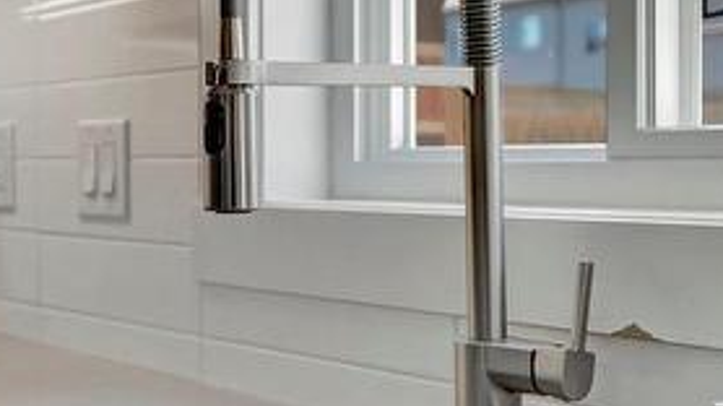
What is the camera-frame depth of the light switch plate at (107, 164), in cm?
159.6
